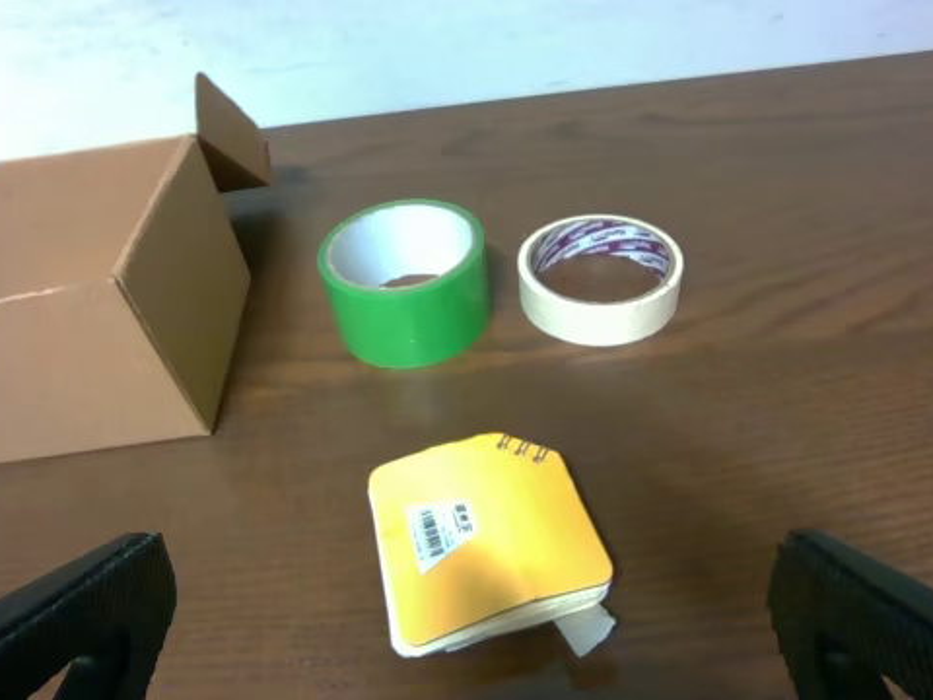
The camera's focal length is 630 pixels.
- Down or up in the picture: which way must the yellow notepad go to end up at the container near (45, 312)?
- up
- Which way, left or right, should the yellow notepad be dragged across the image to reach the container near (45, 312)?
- left
